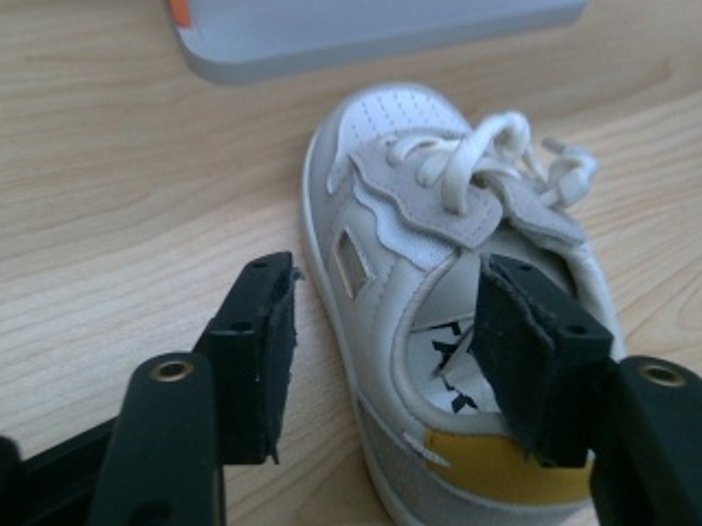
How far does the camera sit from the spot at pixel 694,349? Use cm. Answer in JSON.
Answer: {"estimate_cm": 18.2}
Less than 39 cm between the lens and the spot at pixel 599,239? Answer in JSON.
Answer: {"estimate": true}
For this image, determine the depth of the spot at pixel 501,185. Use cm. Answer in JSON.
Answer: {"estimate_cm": 12.0}
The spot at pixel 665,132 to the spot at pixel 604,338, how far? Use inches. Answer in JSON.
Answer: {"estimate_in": 8.9}
